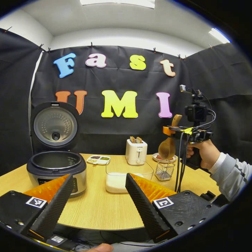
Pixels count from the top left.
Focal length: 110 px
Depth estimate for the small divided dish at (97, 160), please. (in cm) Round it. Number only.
71

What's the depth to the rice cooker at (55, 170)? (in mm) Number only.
263

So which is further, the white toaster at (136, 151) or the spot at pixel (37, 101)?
spot at pixel (37, 101)

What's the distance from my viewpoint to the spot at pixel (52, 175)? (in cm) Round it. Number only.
24

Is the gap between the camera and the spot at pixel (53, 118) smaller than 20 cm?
no

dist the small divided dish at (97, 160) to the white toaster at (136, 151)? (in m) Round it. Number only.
0.27

